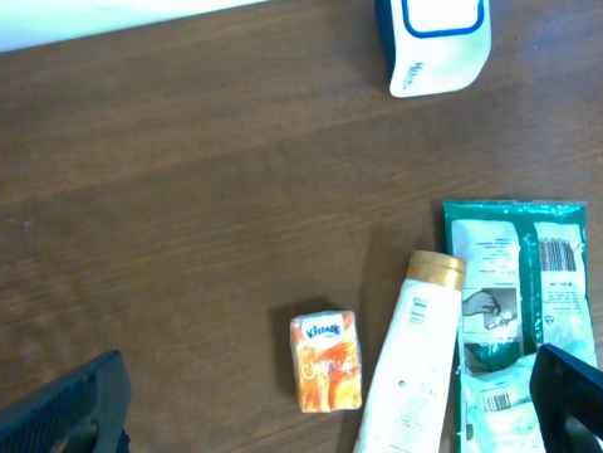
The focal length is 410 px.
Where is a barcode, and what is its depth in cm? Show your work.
Position in the image: (555, 249)
Endpoints: (557, 239), (557, 271)
Size in pixels = 271 - 239 = 32 px
Physical size ≈ 2.9 cm
Distance = focal length × physical size / size in pixels = 410 × 2.9 / 32 = 37.2 cm
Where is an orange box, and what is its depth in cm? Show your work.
Position in the image: (324, 340)
Endpoints: (321, 314), (333, 410)
Size in pixels = √((333 - 321)² + (410 - 314)²) = 97 px
Physical size ≈ 7.7 cm
Distance = focal length × physical size / size in pixels = 410 × 7.7 / 97 = 32.5 cm
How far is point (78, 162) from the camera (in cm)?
37.2
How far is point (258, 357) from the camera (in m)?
0.354
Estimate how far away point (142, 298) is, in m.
0.354
